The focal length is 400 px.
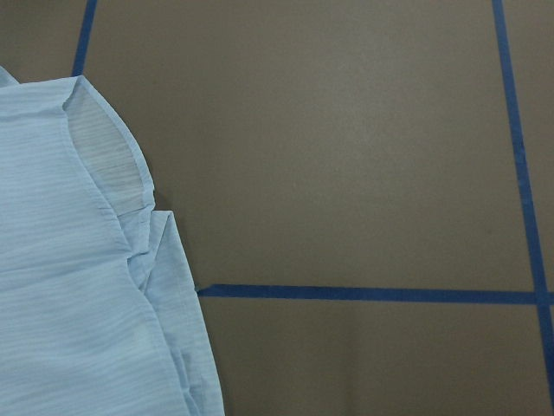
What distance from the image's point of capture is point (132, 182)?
13.33 inches

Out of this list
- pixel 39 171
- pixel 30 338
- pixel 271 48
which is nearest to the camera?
pixel 30 338

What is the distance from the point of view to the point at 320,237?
322 mm

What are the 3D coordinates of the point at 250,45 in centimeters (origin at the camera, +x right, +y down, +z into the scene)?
(-2.6, -15.2, 37.9)

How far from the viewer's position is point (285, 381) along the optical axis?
0.292m

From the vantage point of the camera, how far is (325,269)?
1.033 ft

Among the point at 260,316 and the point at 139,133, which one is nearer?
the point at 260,316

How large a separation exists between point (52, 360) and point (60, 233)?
0.321 ft

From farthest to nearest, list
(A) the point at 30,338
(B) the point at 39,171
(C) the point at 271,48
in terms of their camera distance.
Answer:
1. (C) the point at 271,48
2. (B) the point at 39,171
3. (A) the point at 30,338

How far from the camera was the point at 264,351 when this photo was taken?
0.298 m

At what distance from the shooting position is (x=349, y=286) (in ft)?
1.019

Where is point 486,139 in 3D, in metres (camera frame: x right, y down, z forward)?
(0.181, -0.059, 0.348)

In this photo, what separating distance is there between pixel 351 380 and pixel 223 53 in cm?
30.3

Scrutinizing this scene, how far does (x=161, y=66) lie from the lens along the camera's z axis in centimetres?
37.4

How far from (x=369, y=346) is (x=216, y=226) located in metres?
0.149

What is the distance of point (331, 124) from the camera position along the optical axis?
1.159 feet

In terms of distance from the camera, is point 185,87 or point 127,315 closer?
point 127,315

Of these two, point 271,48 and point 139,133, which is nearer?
point 139,133

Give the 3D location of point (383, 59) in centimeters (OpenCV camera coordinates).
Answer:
(9.8, -13.7, 37.3)

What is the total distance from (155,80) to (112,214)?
131mm

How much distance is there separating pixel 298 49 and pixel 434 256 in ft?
0.730

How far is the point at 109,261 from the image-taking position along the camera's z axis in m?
0.318

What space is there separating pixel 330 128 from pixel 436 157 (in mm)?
94
